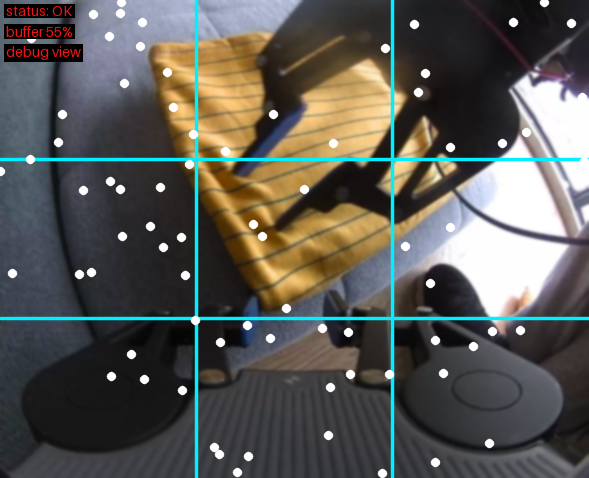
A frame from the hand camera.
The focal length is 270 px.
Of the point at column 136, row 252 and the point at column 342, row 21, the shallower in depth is the point at column 342, row 21.
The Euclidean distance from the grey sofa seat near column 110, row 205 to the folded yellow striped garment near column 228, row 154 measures 0.098m.
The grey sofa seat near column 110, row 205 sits 0.169m from the camera.
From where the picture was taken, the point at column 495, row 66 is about 0.092m away.
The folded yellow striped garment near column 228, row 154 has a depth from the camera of 0.179m.
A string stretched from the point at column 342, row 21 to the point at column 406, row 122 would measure 0.063m.
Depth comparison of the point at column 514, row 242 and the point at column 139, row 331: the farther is the point at column 514, row 242.
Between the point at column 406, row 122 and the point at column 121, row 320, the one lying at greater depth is the point at column 121, row 320.
